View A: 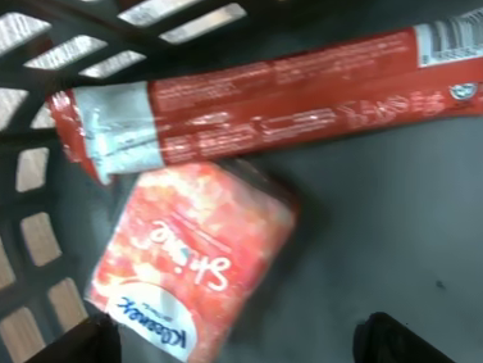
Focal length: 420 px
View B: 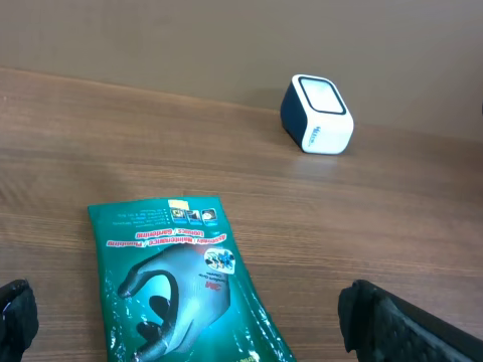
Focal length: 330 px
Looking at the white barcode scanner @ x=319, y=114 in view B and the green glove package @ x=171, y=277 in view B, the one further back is the white barcode scanner.
